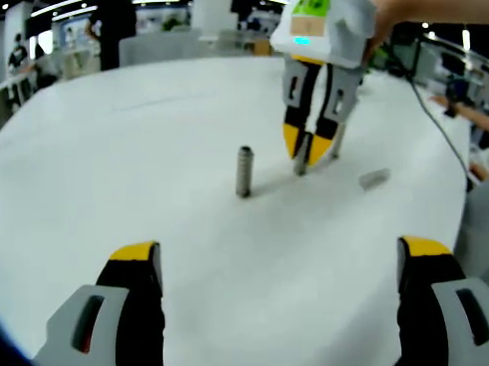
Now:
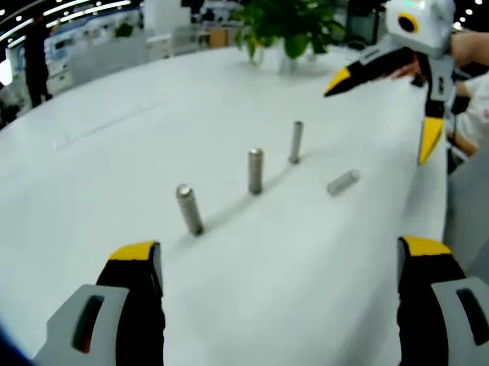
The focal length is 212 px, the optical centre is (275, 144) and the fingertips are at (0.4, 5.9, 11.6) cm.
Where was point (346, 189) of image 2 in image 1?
[377, 184]
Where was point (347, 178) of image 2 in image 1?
[379, 175]
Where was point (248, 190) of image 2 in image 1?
[292, 172]
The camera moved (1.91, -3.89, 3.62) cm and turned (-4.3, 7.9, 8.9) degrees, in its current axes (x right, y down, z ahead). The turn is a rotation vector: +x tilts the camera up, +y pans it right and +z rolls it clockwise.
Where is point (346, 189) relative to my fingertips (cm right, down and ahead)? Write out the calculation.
In image 1: (377, 184)
Lens distortion: large, but it mostly cancels out here
Corrected for the turn = (377, 184) rotated by (4.3, -7.9, -8.9) degrees = (346, 153)
Disparity in y = 153 - 189 = -36 px
Pixels from centre = 153 - 144 = 9 px
Depth = (focal length · move down - pixels from centre · move ahead) / disparity = (212 · (-3.89) - 9 · 3.62) / (-36) = (-824.68 - 32.58) / (-36) = -857.26 / (-36) = 23.8 cm
Right of the camera ≈ 8.4 cm
Down from the camera ≈ 5.3 cm
From the fingertips = (right, down, depth) - fingertips = (8.4, 5.3, 23.8) - (0.4, 5.9, 11.6) = (8.0, -0.6, 12.2) cm
Between the fingers? no
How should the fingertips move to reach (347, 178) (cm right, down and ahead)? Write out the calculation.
In image 1: (379, 175)
Lens distortion: large, but it mostly cancels out here
Corrected for the turn = (379, 175) rotated by (4.3, -7.9, -8.9) degrees = (347, 144)
Disparity in y = 144 - 178 = -34 px
Pixels from centre = 144 - 144 = 0 px
Depth = (focal length · move down - pixels from centre · move ahead) / disparity = (212 · (-3.89) - 0 · 3.62) / (-34) = (-824.68 - 0) / (-34) = -824.68 / (-34) = 24.3 cm
Right of the camera ≈ 8.7 cm
Down from the camera ≈ 4.0 cm
From the fingertips = (right, down, depth) - fingertips = (8.7, 4.0, 24.3) - (0.4, 5.9, 11.6) = (8.3, -1.9, 12.7) cm
Between the fingers? no
